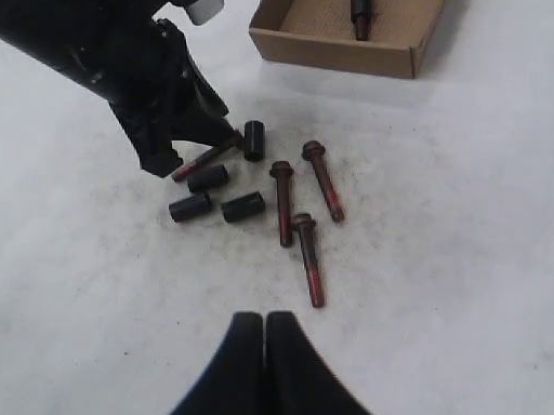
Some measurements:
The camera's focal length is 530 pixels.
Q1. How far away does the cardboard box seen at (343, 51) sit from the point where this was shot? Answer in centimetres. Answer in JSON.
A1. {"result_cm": 45.3}

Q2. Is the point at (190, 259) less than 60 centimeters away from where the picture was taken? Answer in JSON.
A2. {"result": true}

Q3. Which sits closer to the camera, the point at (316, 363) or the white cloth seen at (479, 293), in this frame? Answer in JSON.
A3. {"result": "point at (316, 363)"}

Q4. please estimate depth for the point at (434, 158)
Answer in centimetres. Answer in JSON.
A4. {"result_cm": 41.9}

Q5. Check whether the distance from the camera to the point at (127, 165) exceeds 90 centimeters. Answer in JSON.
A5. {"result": false}

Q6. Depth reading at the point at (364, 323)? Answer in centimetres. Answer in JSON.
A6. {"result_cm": 37.8}

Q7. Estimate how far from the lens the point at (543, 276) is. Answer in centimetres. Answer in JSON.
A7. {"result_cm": 36.0}

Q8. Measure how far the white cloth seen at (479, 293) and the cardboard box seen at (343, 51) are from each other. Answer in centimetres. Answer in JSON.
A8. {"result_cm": 22.5}

